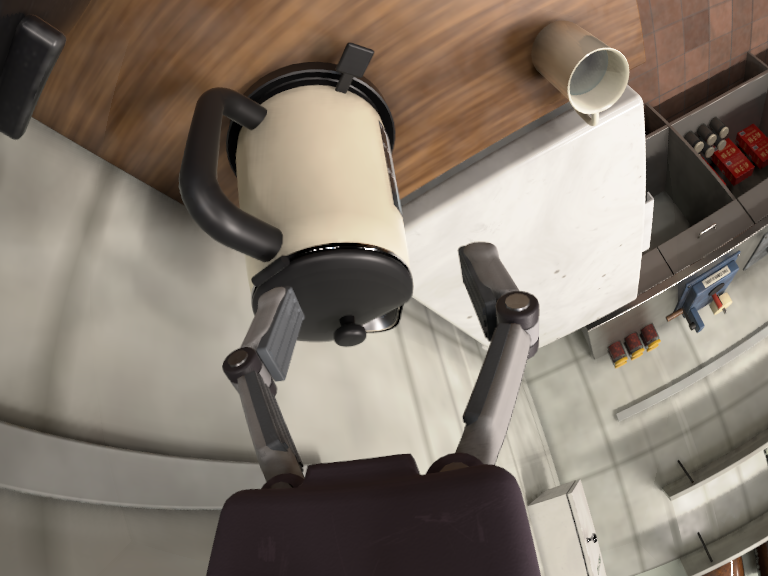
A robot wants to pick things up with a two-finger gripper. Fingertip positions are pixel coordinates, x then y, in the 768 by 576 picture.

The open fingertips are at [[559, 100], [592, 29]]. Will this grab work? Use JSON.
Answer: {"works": true}

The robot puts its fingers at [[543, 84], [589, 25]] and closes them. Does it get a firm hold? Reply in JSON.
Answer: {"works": true}

